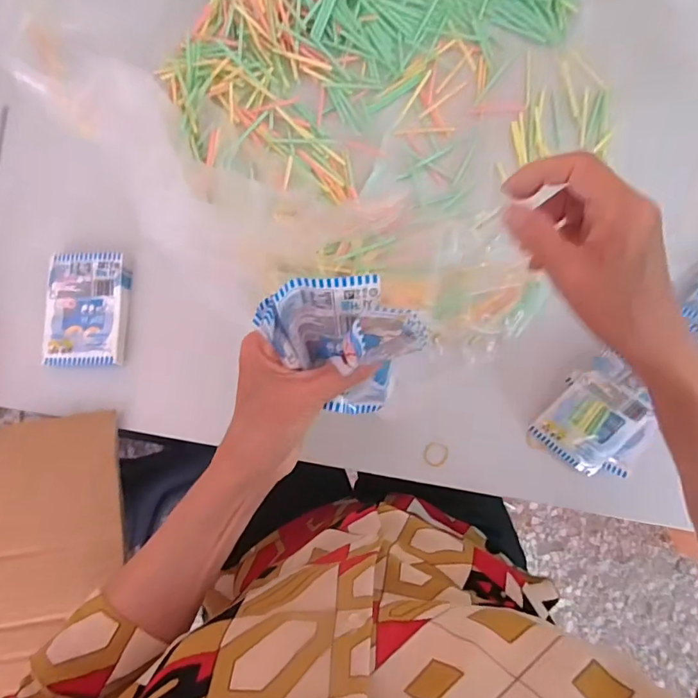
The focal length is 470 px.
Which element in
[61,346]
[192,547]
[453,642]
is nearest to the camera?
[453,642]

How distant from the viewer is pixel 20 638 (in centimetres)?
39.5

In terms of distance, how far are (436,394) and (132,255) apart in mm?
314

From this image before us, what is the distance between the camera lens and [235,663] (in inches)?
9.70

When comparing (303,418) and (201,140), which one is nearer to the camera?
(303,418)

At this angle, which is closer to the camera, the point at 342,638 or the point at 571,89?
the point at 342,638

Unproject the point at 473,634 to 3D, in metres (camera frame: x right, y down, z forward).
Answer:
(0.068, 0.155, 0.255)

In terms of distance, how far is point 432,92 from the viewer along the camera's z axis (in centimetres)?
46.8

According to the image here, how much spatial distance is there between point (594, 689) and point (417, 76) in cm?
50.2

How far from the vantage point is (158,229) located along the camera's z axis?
438 millimetres

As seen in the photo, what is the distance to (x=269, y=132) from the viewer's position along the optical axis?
0.459 meters

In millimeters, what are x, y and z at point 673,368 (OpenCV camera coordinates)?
(174, 10, 253)

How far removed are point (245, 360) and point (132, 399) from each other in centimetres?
19.1

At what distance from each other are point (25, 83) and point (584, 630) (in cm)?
131.8

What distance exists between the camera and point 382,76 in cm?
47.0

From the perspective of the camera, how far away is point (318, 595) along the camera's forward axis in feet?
0.972

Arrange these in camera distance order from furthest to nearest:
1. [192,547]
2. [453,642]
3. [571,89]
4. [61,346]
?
[571,89]
[61,346]
[192,547]
[453,642]

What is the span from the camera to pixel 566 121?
1.513ft

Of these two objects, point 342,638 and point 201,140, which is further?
point 201,140

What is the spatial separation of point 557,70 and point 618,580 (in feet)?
3.431

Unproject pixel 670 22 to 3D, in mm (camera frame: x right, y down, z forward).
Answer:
(301, -306, 442)

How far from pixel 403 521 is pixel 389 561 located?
5.1cm

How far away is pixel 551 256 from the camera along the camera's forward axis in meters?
0.275
